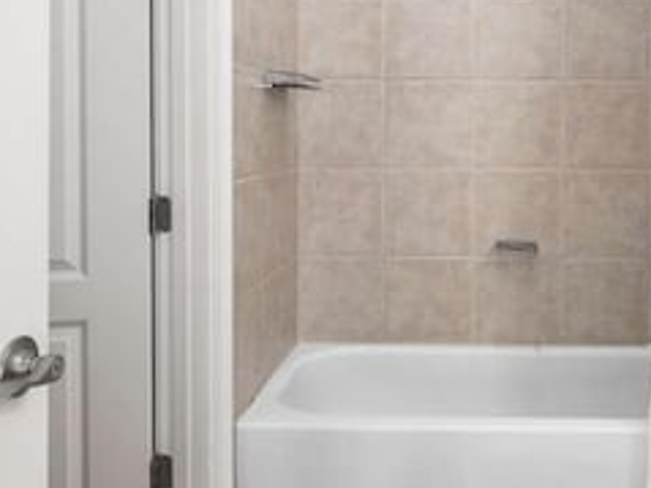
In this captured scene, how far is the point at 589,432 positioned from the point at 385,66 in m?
1.34

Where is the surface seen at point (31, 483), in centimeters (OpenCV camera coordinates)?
(-30, 25, 106)

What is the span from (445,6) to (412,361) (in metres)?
1.15

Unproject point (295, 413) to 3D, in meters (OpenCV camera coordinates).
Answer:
(-0.06, 0.43, 2.47)

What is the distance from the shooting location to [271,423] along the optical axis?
2.38 metres

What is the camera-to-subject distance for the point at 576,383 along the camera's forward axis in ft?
9.44

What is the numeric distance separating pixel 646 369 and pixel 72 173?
1792 mm

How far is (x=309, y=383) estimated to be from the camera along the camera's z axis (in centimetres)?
289

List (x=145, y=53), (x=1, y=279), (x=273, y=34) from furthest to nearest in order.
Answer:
(x=273, y=34)
(x=145, y=53)
(x=1, y=279)

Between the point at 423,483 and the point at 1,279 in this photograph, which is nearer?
the point at 1,279

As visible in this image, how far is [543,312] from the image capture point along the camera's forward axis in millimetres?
2935

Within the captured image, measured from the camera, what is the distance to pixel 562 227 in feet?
9.48

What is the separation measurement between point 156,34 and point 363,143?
103 cm

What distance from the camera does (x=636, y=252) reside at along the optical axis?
285 centimetres

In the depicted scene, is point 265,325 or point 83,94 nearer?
point 83,94

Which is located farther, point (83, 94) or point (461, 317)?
point (461, 317)

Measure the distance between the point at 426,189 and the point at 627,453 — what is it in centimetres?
111

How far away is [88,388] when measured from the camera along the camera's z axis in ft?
7.20

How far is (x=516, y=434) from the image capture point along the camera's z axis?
225 cm

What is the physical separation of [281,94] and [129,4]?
0.75 meters

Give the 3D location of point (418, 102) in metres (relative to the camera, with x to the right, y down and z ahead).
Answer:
(0.30, -0.46, 2.93)

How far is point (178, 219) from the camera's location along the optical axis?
84.1 inches

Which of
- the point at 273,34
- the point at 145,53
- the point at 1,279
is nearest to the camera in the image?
the point at 1,279
